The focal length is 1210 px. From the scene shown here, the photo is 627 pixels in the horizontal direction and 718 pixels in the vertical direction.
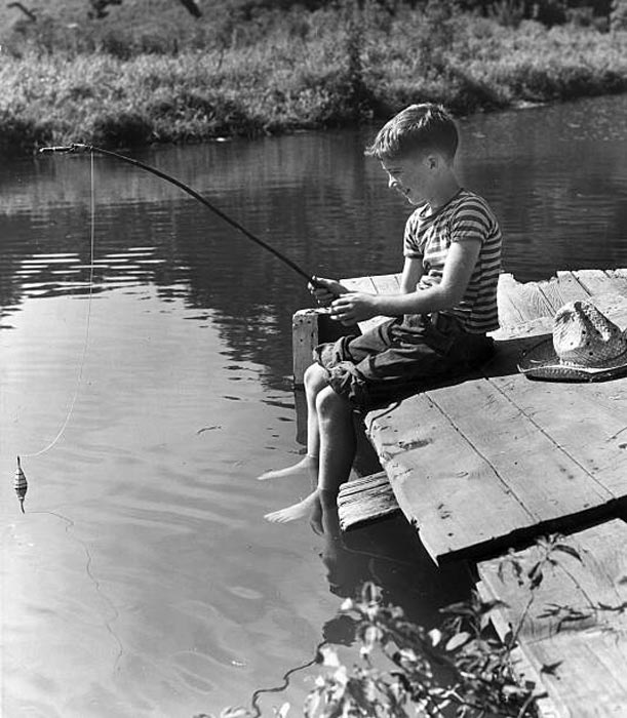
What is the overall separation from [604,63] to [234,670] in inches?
1105

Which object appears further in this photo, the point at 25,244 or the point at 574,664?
the point at 25,244

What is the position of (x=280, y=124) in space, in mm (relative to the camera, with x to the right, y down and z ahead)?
(-567, -4045, 20797)

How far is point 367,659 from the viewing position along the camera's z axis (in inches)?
82.5

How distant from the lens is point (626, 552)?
288cm

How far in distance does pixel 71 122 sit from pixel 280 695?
17.1 m

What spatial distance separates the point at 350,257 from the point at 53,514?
4948 millimetres

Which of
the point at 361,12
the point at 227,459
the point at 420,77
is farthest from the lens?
the point at 361,12

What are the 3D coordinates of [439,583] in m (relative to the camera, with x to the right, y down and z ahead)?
(0.39, 0.69, 3.71)

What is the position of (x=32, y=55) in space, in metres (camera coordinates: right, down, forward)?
(-5.51, -5.94, 23.62)

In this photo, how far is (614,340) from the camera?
4.02 meters

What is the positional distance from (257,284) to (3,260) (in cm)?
256

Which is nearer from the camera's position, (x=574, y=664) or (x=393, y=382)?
(x=574, y=664)

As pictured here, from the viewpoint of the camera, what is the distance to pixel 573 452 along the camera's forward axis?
342cm

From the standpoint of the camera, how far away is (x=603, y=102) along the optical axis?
985 inches

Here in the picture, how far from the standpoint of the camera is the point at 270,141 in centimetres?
1950

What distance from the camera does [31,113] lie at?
19.2 meters

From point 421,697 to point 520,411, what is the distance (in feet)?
5.66

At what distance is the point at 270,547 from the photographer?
407 centimetres

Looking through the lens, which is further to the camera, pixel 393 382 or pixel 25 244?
pixel 25 244

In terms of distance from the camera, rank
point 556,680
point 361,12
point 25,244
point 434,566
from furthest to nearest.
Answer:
point 361,12 → point 25,244 → point 434,566 → point 556,680

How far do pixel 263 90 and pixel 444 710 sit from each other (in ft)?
66.1

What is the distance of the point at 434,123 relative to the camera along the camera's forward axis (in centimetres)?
408
